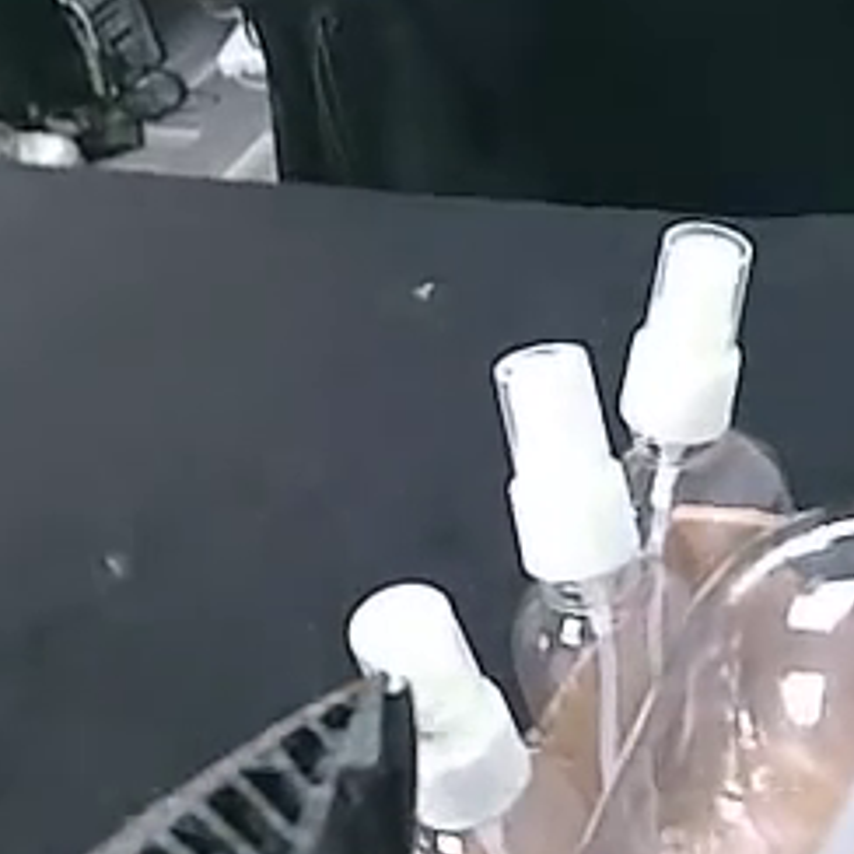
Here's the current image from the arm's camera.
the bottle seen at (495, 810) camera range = 25.9 centimetres
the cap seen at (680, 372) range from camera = 31.8 centimetres
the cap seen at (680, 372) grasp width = 2.0 centimetres
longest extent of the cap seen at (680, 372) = 4.4 centimetres
